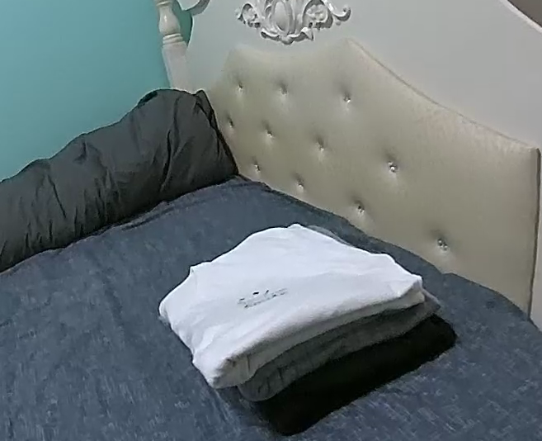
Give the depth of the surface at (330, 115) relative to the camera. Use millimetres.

839 mm.

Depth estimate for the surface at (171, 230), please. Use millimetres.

1107 mm.

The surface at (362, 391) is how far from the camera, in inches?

19.9 in.

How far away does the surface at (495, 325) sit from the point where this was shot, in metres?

0.542 m.

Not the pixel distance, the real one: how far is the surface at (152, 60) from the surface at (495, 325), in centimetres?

132.2 cm.

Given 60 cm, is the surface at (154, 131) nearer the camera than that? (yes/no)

No.

